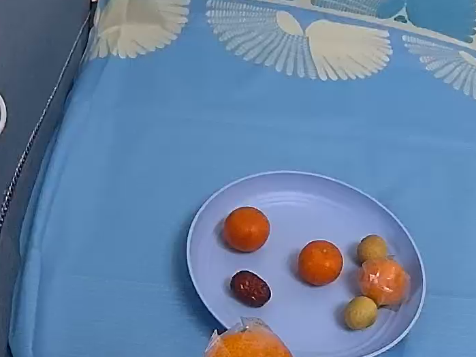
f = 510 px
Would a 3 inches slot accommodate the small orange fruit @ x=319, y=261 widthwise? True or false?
true
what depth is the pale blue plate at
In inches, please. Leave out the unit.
19
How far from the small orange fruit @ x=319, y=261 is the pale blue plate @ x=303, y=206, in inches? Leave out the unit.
3
